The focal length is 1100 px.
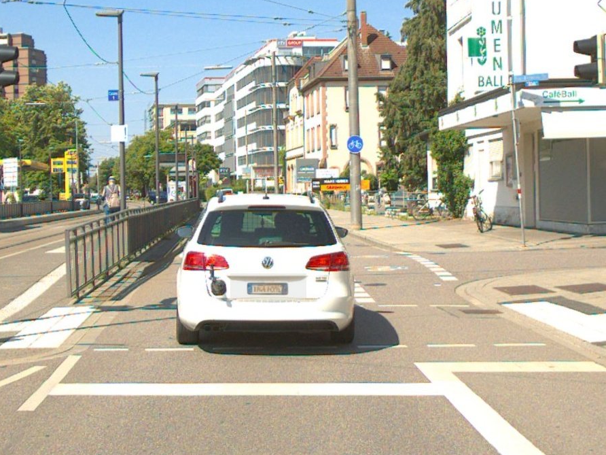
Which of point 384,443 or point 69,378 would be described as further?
point 69,378

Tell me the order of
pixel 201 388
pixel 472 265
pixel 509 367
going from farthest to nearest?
pixel 472 265 > pixel 509 367 > pixel 201 388

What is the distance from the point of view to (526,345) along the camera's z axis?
10.8 meters

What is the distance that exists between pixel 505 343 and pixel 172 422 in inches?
178

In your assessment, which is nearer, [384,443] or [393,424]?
[384,443]

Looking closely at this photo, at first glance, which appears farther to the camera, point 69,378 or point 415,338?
point 415,338

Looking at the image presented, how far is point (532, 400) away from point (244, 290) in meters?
2.83

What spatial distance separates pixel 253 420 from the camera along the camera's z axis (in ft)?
24.0

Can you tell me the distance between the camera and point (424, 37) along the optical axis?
65.0m

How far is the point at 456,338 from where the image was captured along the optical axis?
36.6 feet

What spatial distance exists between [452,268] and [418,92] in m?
45.5

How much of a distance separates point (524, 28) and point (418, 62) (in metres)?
30.9

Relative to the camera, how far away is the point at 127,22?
21916mm

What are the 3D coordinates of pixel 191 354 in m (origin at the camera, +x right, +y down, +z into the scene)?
(-1.04, 1.12, 10.19)

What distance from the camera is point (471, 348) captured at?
10.6m

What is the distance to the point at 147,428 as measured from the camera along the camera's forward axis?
708cm

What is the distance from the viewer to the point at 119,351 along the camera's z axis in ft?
33.9

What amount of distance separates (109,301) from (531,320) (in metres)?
5.73

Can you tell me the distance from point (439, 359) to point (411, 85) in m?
56.0

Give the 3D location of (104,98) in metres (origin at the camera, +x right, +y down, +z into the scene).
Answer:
(-3.98, -2.47, 21.82)

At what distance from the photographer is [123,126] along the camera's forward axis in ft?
70.2

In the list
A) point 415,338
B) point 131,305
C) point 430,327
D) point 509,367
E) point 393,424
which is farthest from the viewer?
point 131,305

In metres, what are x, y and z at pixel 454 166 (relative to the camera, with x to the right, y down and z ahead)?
(5.88, -2.28, 42.76)
